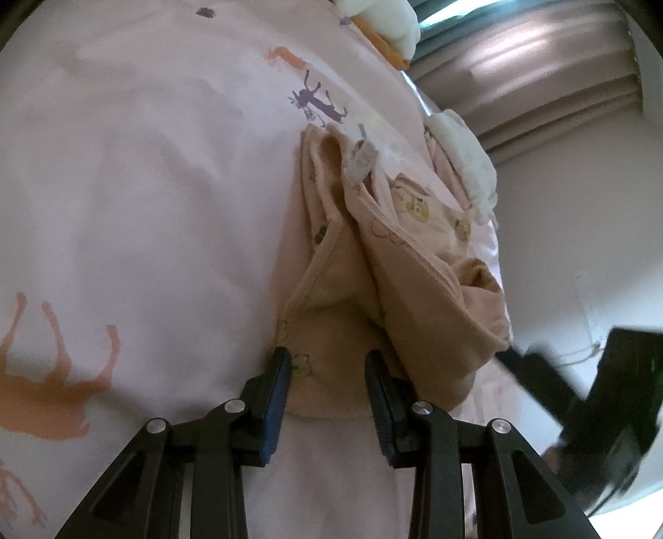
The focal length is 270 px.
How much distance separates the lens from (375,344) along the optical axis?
0.433 ft

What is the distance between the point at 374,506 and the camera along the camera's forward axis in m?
0.102

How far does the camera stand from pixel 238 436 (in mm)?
63

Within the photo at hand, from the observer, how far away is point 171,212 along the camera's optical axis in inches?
3.61

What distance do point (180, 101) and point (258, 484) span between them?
184 mm

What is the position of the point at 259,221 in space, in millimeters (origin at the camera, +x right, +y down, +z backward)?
(-35, -23, -126)

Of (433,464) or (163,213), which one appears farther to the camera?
(163,213)

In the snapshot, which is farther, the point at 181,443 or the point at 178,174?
the point at 178,174

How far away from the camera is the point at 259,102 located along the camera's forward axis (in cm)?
16.8

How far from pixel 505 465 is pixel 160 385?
4.08 inches

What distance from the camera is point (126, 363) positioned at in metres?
0.061

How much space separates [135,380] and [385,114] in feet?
1.770

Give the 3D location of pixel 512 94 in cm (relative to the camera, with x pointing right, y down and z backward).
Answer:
(96.8, -96.3, -98.1)

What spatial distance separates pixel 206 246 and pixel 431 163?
1.890 feet

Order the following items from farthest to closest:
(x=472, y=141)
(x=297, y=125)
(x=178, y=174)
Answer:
(x=472, y=141)
(x=297, y=125)
(x=178, y=174)

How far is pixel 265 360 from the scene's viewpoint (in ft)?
0.341

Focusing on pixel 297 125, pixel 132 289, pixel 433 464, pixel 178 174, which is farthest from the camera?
pixel 297 125

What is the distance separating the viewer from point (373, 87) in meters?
0.429

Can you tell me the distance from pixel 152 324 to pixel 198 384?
1.01 inches

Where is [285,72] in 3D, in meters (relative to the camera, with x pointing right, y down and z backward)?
(-0.047, -0.206, -0.224)

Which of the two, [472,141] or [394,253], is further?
[472,141]

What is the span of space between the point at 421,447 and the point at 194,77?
8.61 inches

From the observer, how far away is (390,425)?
2.81 inches
